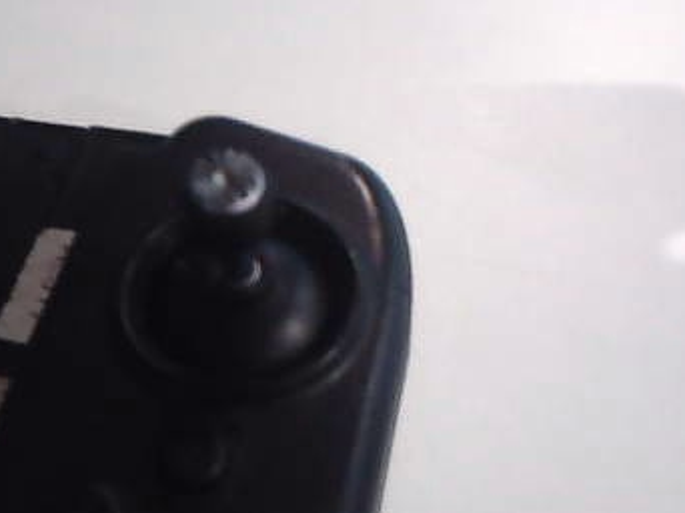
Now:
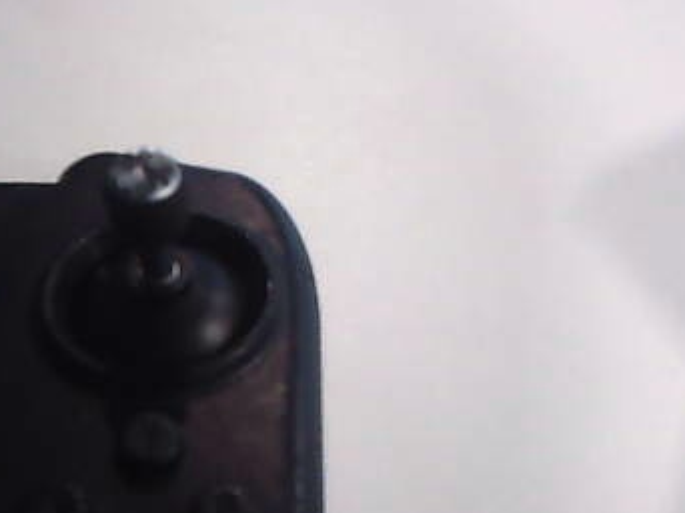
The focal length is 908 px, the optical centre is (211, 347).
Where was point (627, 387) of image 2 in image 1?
out of view
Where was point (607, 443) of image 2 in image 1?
out of view
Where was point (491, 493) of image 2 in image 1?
out of view
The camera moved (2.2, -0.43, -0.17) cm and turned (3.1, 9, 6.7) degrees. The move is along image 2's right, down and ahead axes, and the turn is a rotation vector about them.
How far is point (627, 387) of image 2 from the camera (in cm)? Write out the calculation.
In image 1: out of view, so can't triangulate
Depth ≈ 14.7 cm
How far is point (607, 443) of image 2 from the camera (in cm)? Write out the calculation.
In image 1: out of view, so can't triangulate
Depth ≈ 14.2 cm
